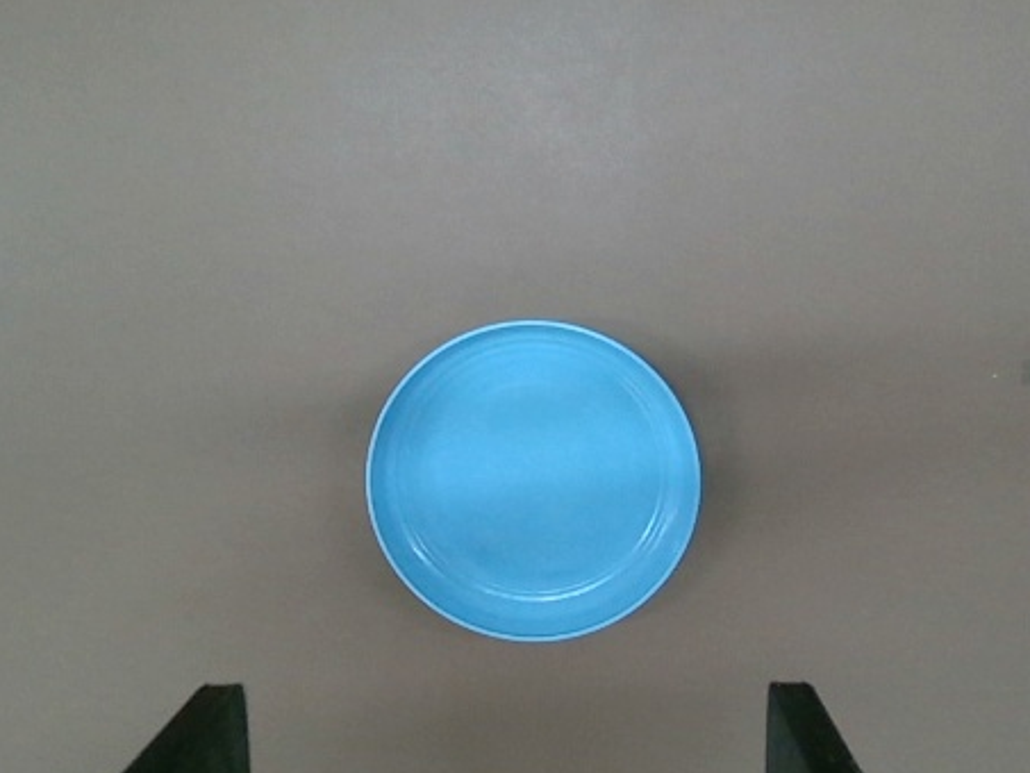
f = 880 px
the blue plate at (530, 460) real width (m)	0.197
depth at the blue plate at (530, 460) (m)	0.538
